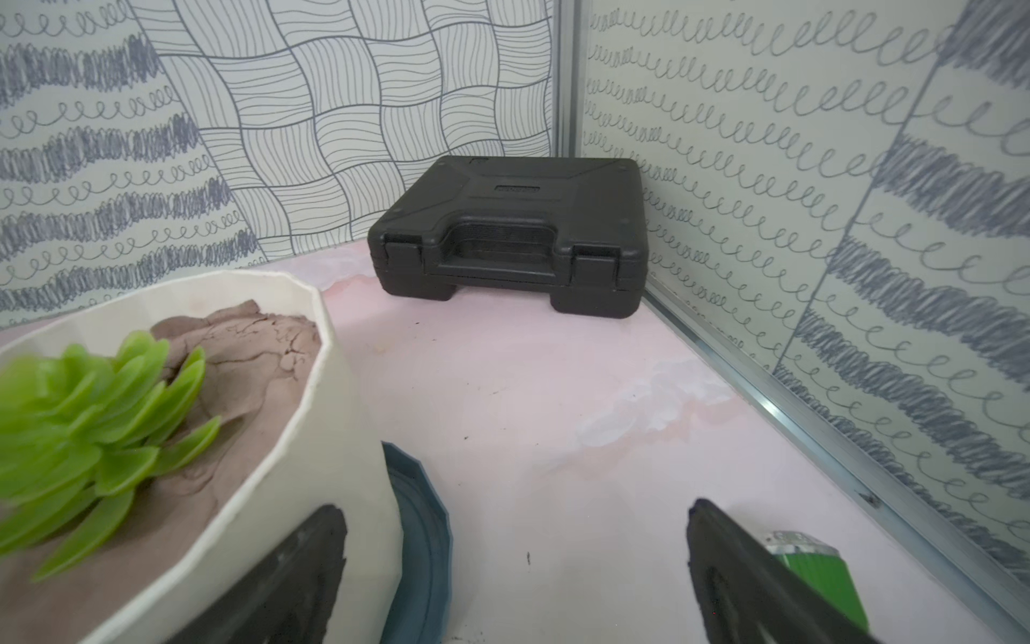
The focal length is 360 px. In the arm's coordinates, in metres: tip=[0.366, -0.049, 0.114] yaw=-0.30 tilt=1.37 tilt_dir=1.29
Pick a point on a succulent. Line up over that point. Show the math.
Succulent: pixel (87, 437)
Going straight down, the gripper lands at: (526, 634)
Error right in the picture ≈ -0.106 m
Error up in the picture ≈ 0.008 m
Picture right, in the arm's axes = (cos(yaw), sin(yaw)) = (cos(-0.30), sin(-0.30)) = (0.955, -0.296)
Picture up, in the arm's axes = (-sin(yaw), cos(yaw)) = (0.296, 0.955)
Move = error right × picture right + error up × picture up = -0.106 × (0.955, -0.296) + 0.008 × (0.296, 0.955) = (-0.099, 0.039) m
Target = tip + move = (0.366, -0.049) + (-0.099, 0.039) = (0.267, -0.010) m
Distance to move = √((-0.099)² + 0.039²) = 0.106 m
Lined up already (within 0.02 m)? 0.106 ≥ 0.02, so no
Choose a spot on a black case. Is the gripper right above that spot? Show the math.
Black case: pixel (509, 222)
Going straight down, the gripper lands at: (526, 634)
Error right in the picture ≈ -0.006 m
Error up in the picture ≈ 0.242 m
Picture right, in the arm's axes = (cos(yaw), sin(yaw)) = (cos(-0.30), sin(-0.30)) = (0.955, -0.296)
Picture up, in the arm's axes = (-sin(yaw), cos(yaw)) = (0.296, 0.955)
Move = error right × picture right + error up × picture up = -0.006 × (0.955, -0.296) + 0.242 × (0.296, 0.955) = (0.066, 0.233) m
Target = tip + move = (0.366, -0.049) + (0.066, 0.233) = (0.432, 0.184) m
Distance to move = √(0.066² + 0.233²) = 0.242 m
Lined up (within 0.02 m)? 0.242 ≥ 0.02, so no
